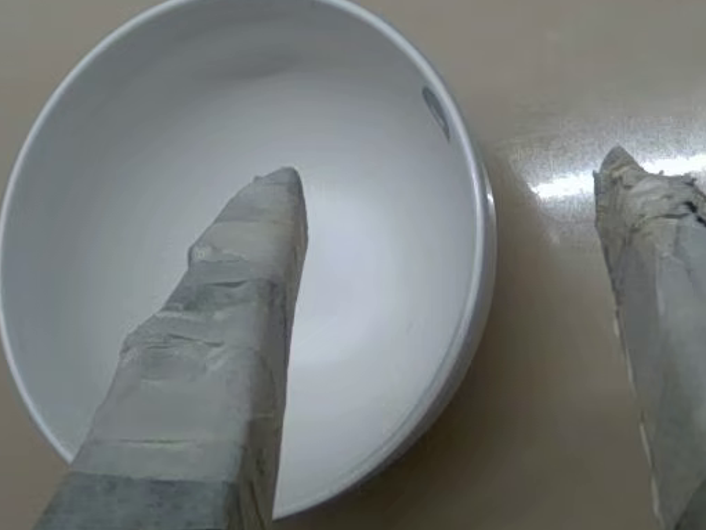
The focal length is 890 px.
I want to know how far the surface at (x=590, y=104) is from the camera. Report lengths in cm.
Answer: 23.0 centimeters
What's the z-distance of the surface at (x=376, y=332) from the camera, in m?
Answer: 0.225 meters
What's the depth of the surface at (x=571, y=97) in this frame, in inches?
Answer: 9.1 inches
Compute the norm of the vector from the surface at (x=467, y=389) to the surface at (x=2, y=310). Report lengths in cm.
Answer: 11.6 centimeters
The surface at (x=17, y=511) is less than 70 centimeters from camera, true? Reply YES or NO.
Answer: YES
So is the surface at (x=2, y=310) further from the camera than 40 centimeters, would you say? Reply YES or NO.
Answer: NO
